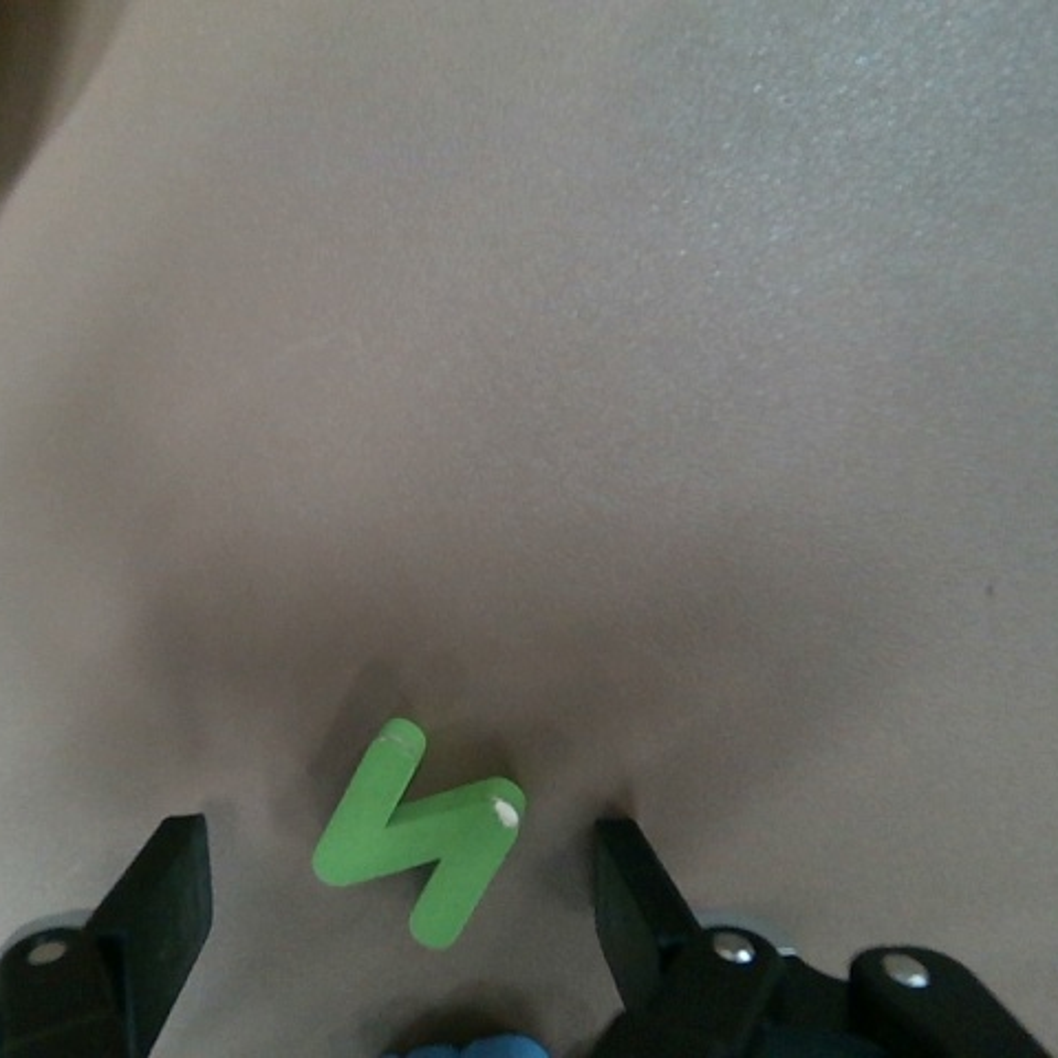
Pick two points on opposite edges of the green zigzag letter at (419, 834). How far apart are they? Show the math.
Real span ~ 2.9 cm
Edges: (347, 791), (492, 878)
Apparent span = sqrt((492 - 347)**2 + (878 - 791)**2) = 169 px
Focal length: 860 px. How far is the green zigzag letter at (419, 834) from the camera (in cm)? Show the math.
Distance = focal length * real span / apparent span = 860 * 2.9 / 169 = 14.8 cm
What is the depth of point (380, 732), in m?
0.154
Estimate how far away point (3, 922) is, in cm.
18.3
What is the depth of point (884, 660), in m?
0.133
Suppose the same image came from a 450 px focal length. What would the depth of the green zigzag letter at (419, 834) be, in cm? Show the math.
Distance = focal length * real span / apparent span = 450 * 2.9 / 169 = 7.7 cm
